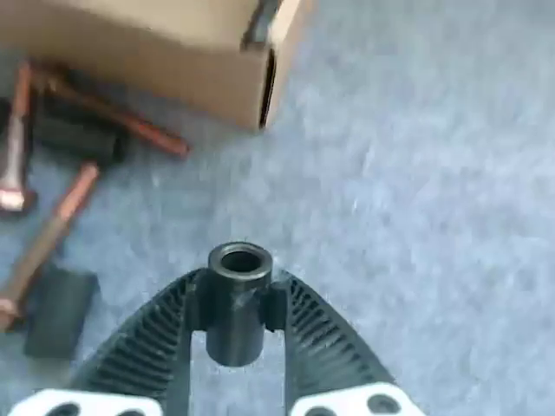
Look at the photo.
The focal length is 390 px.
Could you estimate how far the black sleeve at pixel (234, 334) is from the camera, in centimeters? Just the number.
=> 10.9
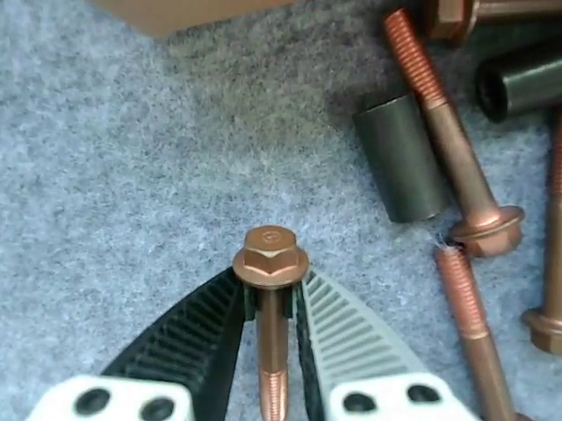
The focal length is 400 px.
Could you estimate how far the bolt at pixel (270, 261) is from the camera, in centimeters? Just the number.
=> 10.3
